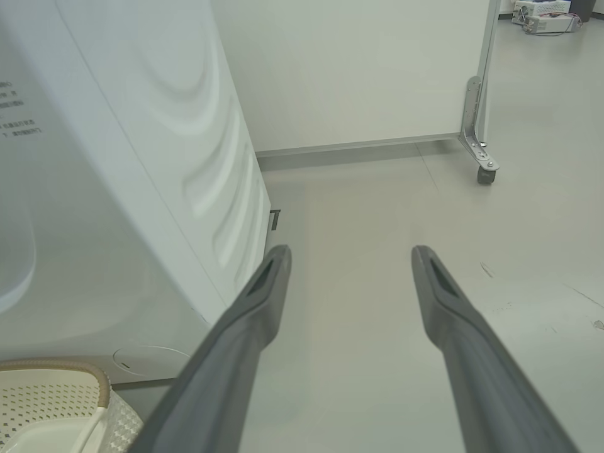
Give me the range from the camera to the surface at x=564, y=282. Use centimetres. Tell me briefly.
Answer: Depth: 52.8 centimeters.
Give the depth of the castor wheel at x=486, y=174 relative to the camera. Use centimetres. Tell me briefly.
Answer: The depth is 76.5 centimeters.
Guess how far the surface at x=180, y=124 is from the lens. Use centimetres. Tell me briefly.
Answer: The surface at x=180, y=124 sits about 38.1 centimeters away.
